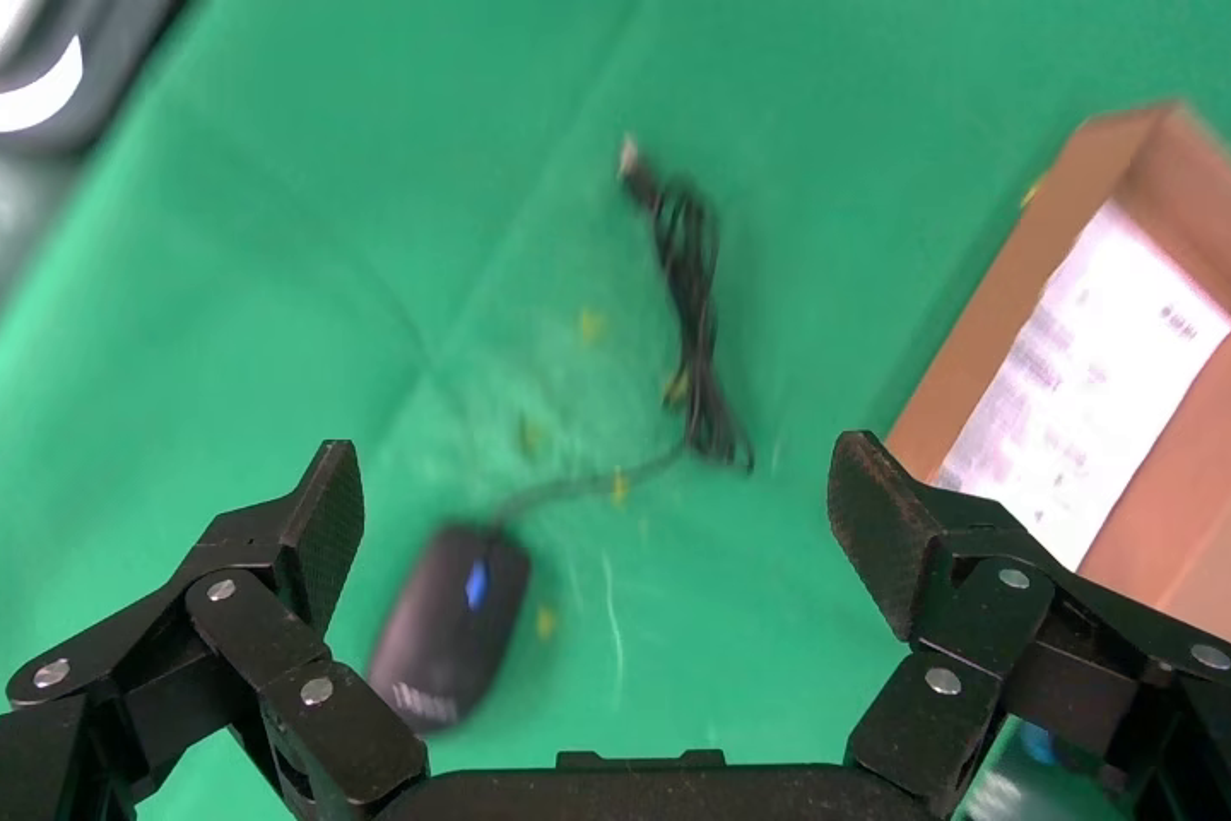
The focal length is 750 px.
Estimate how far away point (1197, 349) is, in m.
0.444
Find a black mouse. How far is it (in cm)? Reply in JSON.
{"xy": [438, 654], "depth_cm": 32.7}
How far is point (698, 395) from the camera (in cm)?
35.9
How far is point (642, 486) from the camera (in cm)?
36.1
